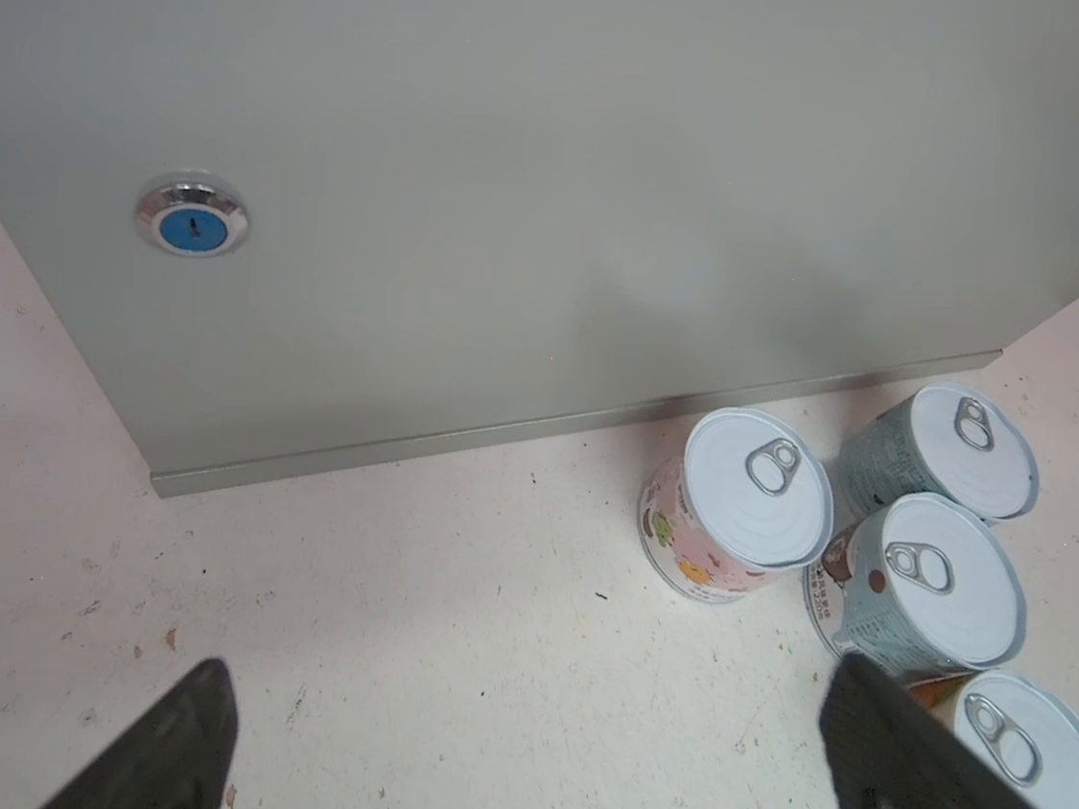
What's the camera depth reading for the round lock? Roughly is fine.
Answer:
7in
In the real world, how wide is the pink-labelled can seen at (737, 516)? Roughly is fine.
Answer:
4in
